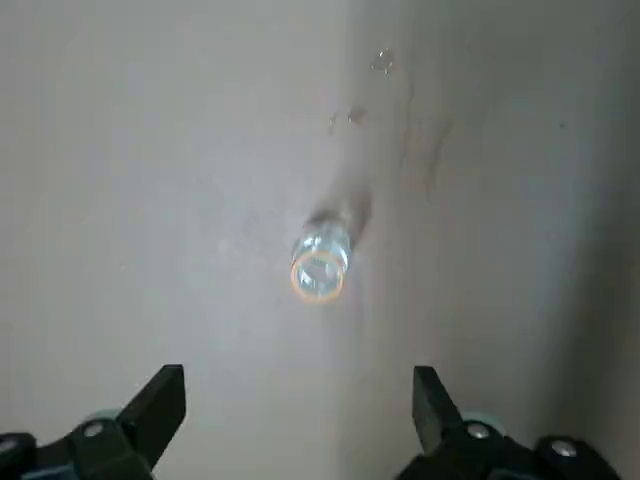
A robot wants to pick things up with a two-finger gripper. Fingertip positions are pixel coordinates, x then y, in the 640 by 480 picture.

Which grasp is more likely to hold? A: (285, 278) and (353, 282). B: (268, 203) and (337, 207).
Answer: A

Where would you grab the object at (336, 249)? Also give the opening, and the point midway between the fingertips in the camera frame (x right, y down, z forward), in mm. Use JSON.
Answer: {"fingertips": [[283, 257], [356, 271]], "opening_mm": 67, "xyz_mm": [-2, 17, 351]}

